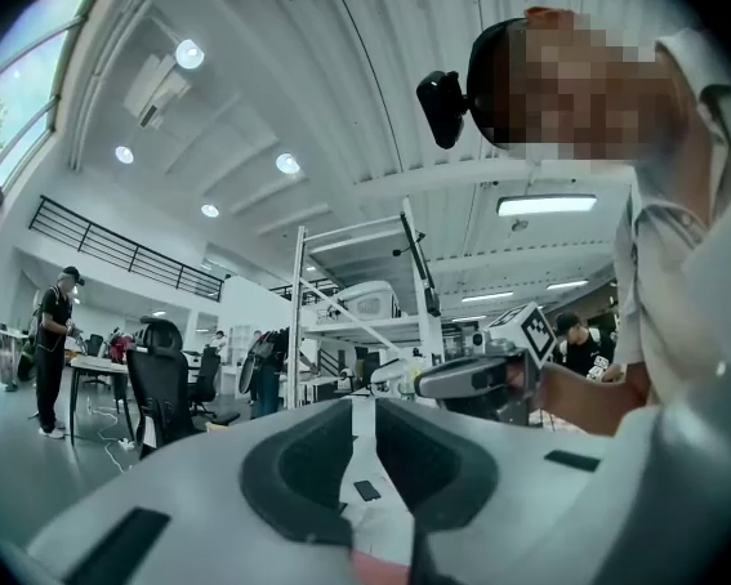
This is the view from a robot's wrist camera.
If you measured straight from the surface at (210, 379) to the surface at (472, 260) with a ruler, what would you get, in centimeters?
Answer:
around 463.7 cm
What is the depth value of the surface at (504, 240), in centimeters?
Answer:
around 264.4 cm
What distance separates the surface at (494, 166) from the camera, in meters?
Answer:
around 1.399 m
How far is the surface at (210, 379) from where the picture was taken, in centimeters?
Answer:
around 225.7 cm
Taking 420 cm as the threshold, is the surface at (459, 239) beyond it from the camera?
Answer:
no
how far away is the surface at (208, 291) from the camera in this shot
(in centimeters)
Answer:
around 533.6 cm
